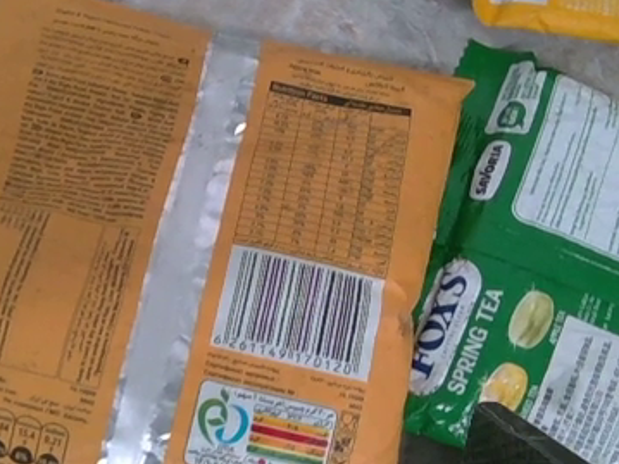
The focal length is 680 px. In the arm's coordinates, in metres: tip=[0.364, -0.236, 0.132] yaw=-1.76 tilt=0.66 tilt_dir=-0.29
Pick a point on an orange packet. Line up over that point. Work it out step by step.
Orange packet: pixel (176, 302)
Where the gripper would land: (191, 387)
Gap right in the picture ≈ -0.004 m
Gap up in the picture ≈ 0.023 m
Picture right, in the arm's axes = (cos(yaw), sin(yaw)) = (cos(-1.76), sin(-1.76)) = (-0.188, -0.982)
Picture up, in the arm's axes = (-sin(yaw), cos(yaw)) = (0.982, -0.188)
Move = gap right × picture right + gap up × picture up = -0.004 × (-0.188, -0.982) + 0.023 × (0.982, -0.188) = (0.023, 0.000) m
Target = tip + move = (0.364, -0.236) + (0.023, 0.000) = (0.387, -0.236) m
Distance to move = √(0.023² + 0.000²) = 0.023 m
Lined up to begin with (within 0.02 m)? 0.023 ≥ 0.02, so no
